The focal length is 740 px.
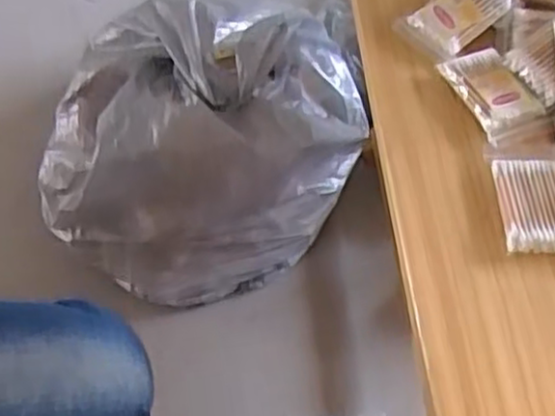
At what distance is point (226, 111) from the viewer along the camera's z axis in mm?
938

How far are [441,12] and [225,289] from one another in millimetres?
553

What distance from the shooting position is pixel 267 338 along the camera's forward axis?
108.1 centimetres

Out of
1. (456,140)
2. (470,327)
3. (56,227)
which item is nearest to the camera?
(470,327)

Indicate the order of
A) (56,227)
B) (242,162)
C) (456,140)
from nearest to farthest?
(456,140)
(242,162)
(56,227)

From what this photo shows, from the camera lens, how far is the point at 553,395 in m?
0.480

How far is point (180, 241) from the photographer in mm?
995

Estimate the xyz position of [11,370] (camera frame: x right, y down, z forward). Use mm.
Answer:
(-165, 100, 472)

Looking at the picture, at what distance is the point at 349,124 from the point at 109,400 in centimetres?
74.3

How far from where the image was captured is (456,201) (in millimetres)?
565

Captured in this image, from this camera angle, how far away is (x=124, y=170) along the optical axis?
36.38 inches

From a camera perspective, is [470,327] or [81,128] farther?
[81,128]

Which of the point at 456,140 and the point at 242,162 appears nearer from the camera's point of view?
the point at 456,140

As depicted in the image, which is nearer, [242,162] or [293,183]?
[242,162]

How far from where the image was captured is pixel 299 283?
1.090m

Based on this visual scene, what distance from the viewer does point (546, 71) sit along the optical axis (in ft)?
1.951

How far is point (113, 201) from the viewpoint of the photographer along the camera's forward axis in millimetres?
957

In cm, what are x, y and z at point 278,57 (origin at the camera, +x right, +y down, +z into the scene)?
(0.1, -20.9, 102.5)

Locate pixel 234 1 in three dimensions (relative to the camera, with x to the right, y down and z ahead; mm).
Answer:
(-67, -320, 1145)

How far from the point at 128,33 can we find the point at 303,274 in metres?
0.434

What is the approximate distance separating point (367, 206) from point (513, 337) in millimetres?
607

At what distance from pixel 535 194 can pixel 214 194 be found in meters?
0.476

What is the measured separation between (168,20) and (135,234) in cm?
30.9
